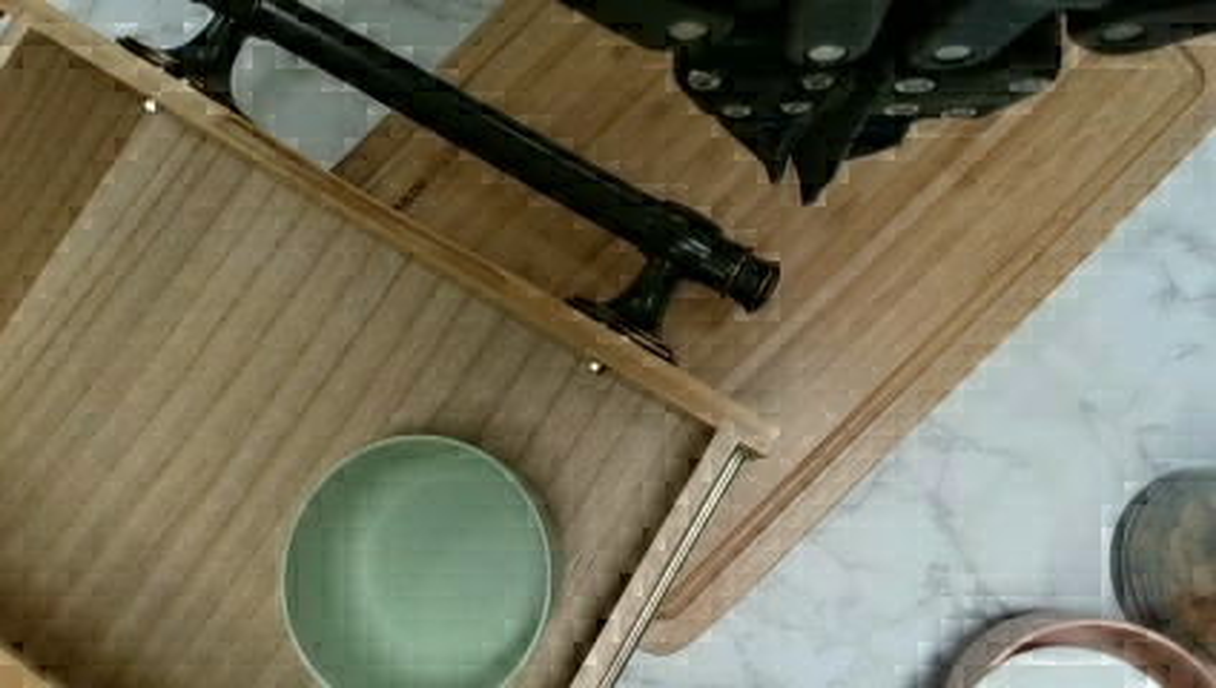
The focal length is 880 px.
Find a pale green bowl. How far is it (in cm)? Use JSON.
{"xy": [414, 566], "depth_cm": 40.3}
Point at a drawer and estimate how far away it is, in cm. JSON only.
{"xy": [216, 331], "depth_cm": 43.0}
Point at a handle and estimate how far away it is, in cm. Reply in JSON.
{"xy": [500, 141], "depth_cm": 37.4}
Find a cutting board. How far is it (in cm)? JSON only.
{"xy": [933, 245], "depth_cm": 43.0}
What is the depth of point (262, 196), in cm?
43.8
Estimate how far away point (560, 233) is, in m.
0.44
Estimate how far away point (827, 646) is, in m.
0.42
